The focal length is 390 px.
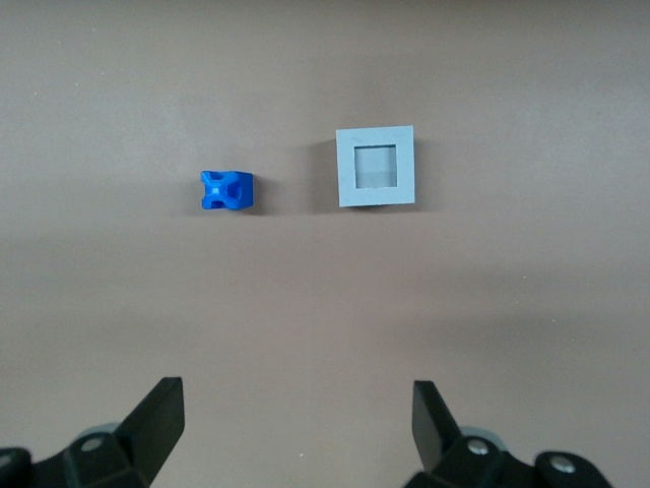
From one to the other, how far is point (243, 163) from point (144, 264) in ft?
0.680

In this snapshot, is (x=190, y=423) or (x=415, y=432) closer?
(x=415, y=432)

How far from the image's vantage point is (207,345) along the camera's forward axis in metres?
0.583

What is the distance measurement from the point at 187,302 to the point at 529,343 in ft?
1.667

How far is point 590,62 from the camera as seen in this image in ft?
1.700

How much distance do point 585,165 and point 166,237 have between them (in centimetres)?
59.8

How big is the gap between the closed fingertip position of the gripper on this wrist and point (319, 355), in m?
0.442

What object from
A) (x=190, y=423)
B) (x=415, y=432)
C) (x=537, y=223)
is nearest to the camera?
(x=415, y=432)

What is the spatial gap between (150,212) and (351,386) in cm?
38.9

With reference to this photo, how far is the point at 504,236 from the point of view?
55.3 cm

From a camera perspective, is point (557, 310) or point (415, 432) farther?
point (557, 310)

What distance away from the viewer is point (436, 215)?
0.551 metres

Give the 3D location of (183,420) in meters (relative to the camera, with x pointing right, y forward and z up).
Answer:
(-0.057, 0.152, -0.069)

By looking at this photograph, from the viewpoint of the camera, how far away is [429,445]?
11.7 centimetres

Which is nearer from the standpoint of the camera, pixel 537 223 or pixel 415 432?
pixel 415 432

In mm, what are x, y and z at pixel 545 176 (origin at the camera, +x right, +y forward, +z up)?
(301, 540, 95)

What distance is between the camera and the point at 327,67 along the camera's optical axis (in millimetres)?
524

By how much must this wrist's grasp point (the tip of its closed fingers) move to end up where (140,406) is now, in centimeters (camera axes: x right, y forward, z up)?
(-4.7, -3.9, 0.5)

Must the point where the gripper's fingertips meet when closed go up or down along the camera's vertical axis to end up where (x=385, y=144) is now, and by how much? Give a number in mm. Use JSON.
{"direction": "up", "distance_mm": 172}

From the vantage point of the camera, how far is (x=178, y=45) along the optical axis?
52.2 cm

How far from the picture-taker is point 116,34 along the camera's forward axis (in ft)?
1.710

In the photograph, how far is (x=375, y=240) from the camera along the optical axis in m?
0.557

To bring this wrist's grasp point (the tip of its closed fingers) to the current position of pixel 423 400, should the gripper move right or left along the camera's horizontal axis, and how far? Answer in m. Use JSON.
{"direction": "right", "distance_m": 0.039}

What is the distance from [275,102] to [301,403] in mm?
440

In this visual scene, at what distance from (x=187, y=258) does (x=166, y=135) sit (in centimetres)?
17.4

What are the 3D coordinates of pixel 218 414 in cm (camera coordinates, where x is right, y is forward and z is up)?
(-17.0, 59.8, -26.1)

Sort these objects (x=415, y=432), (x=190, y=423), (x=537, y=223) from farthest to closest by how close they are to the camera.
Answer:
(x=190, y=423), (x=537, y=223), (x=415, y=432)
